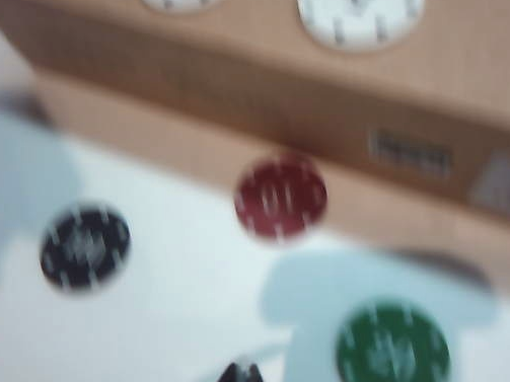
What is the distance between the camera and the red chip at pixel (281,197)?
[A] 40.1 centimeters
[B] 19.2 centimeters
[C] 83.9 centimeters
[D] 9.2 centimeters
[B]
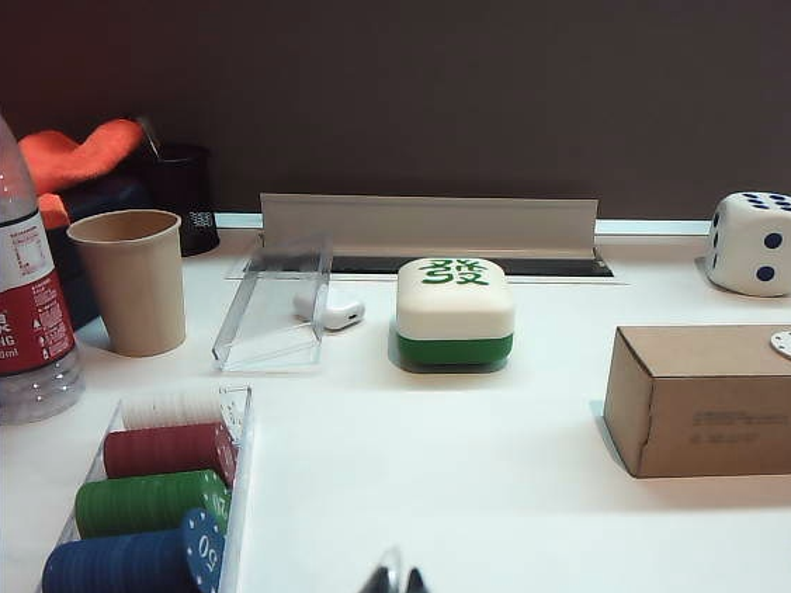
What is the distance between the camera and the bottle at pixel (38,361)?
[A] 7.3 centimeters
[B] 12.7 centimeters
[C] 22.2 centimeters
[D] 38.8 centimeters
[D]
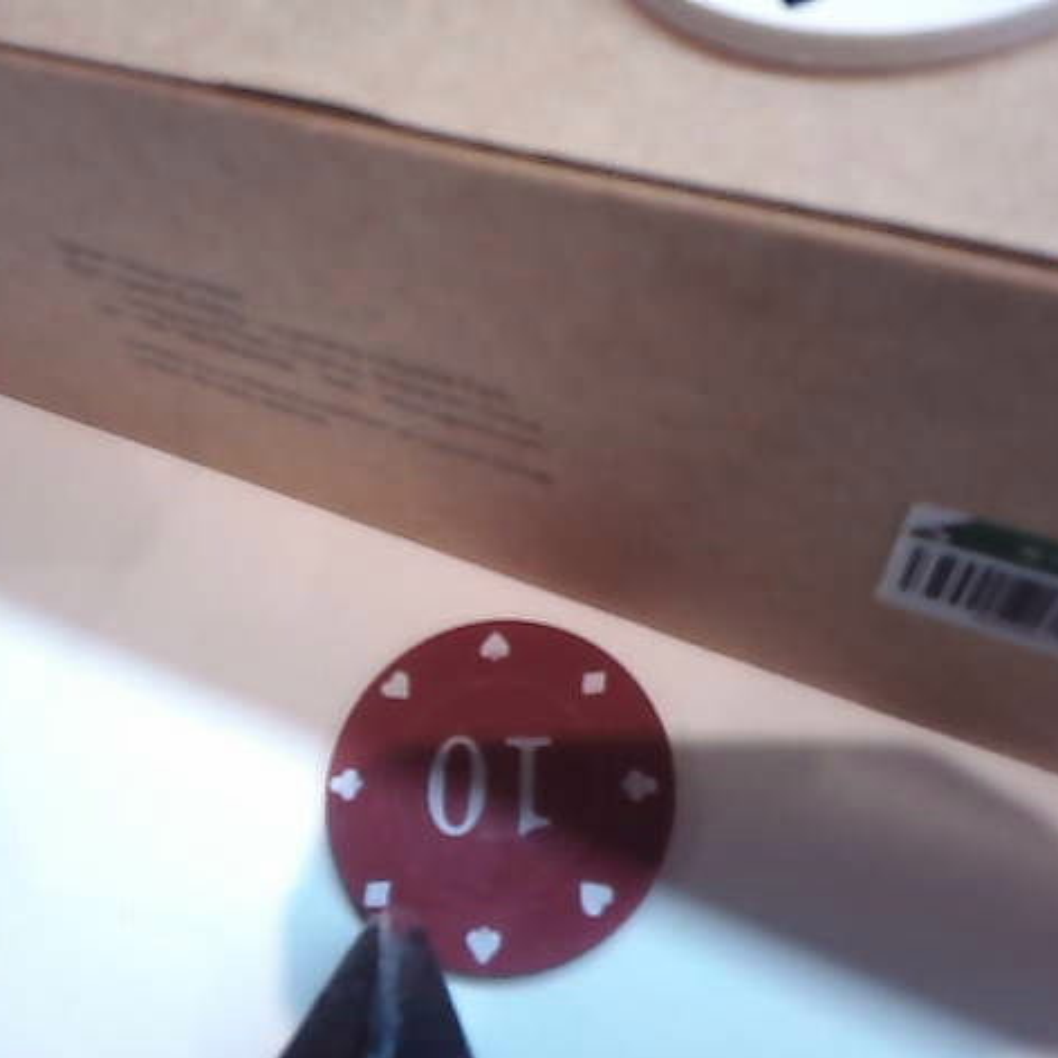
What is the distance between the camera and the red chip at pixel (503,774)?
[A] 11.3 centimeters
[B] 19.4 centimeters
[A]
